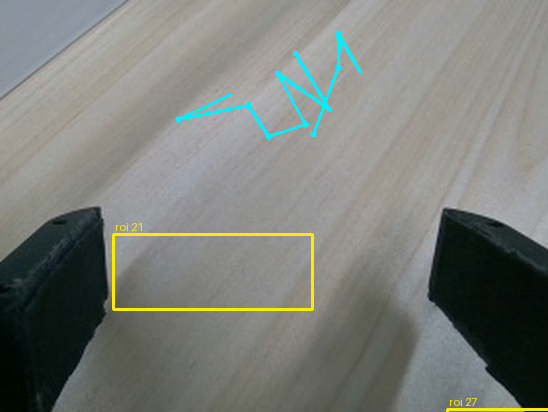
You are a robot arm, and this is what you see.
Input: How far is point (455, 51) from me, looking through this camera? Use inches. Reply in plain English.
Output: Point (455, 51) is at a depth of 6.2 in.
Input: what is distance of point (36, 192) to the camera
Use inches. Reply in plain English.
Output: The z-distance from the camera to point (36, 192) is 4.5 in.
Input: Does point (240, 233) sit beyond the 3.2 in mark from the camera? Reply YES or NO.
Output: YES
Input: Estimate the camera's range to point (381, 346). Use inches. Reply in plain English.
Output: From the lens, point (381, 346) is about 4.4 in away.
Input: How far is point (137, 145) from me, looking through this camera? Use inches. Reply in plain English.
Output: Point (137, 145) has a depth from the camera of 4.9 in.
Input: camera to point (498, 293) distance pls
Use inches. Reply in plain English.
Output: In this image, the depth of point (498, 293) is roughly 3.1 in.
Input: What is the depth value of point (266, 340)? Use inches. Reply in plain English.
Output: Seen from the camera, point (266, 340) lies at a depth of 4.2 in.
